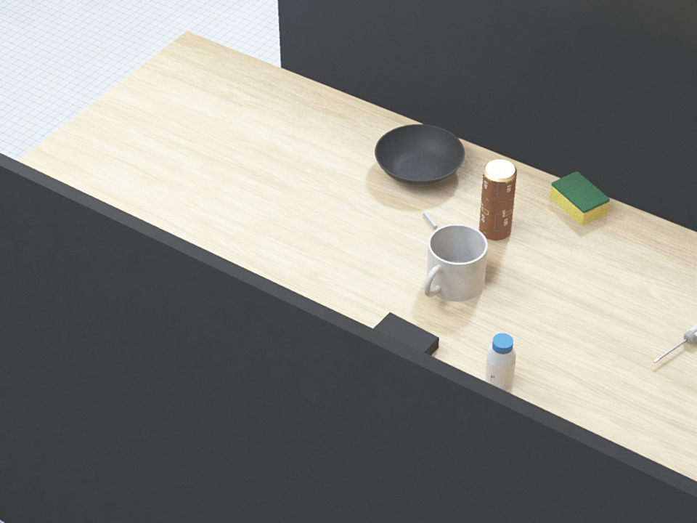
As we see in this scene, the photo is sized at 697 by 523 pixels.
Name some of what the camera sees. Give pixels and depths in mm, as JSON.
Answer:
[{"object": "bottle", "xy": [501, 362], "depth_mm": 2037}, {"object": "bowl", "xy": [420, 154], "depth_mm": 2471}]

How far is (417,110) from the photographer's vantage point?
9.767ft

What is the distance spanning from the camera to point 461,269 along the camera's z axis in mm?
2168

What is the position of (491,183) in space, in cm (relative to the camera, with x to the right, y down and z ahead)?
(22.5, -12.2, 223.1)

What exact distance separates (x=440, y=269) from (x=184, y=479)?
50.1 centimetres

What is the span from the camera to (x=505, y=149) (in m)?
2.90

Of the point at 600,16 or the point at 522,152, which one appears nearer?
the point at 600,16

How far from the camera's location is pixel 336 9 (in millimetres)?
2938

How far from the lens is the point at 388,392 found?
1.70m

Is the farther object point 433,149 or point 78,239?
point 433,149

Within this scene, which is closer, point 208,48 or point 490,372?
point 490,372

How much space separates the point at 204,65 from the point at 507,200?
725 mm

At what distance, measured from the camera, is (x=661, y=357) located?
2.11 metres

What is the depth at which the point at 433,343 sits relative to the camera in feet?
6.96

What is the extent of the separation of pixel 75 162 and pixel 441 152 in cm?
63.5

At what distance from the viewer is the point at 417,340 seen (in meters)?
2.12

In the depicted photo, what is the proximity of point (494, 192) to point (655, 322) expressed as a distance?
32.0 cm

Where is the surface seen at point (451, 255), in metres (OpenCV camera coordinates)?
(0.164, -0.010, 2.268)
